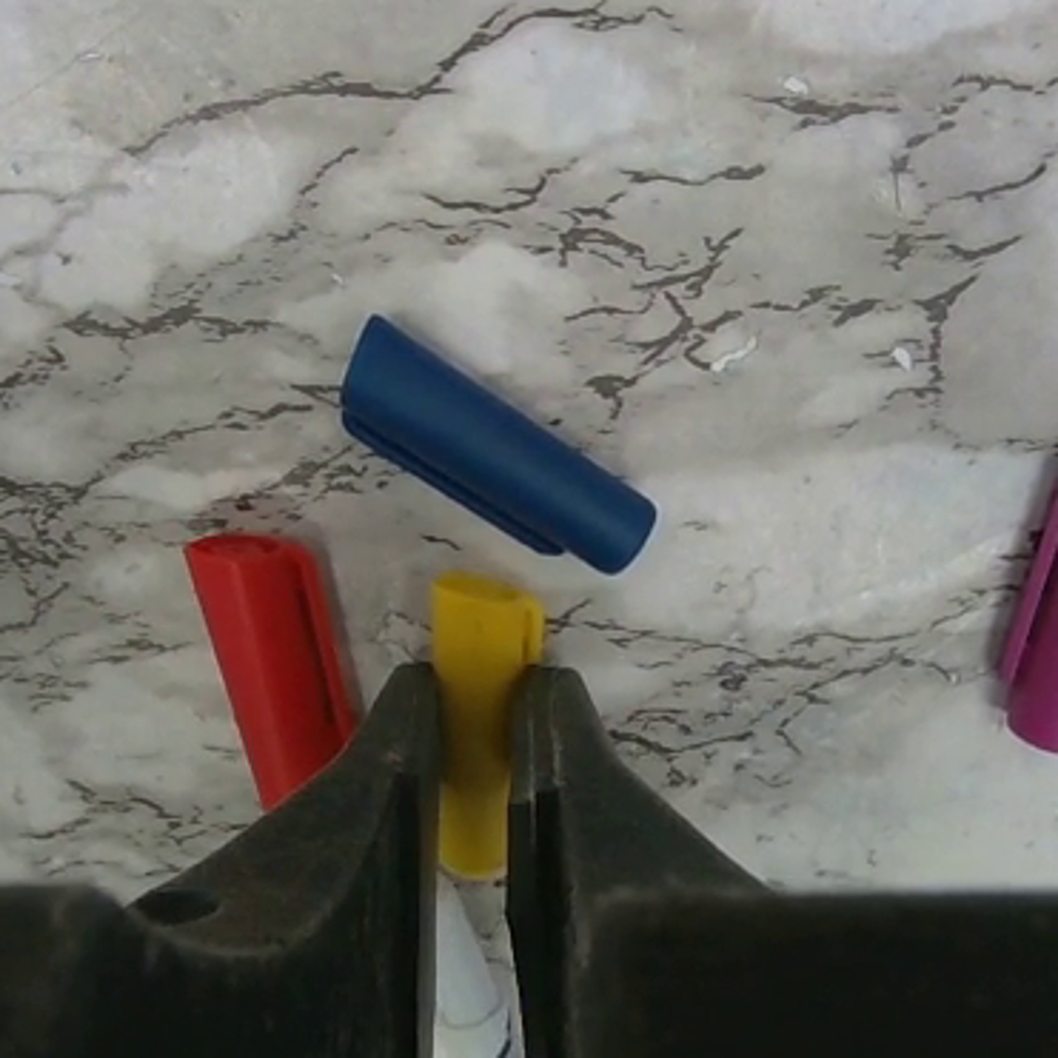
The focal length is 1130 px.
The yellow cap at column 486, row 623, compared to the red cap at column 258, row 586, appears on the right side in the image.
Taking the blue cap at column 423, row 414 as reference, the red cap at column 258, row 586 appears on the left side in the photo.
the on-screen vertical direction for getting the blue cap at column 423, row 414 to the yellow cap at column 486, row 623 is down
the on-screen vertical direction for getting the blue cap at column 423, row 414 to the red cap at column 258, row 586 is down
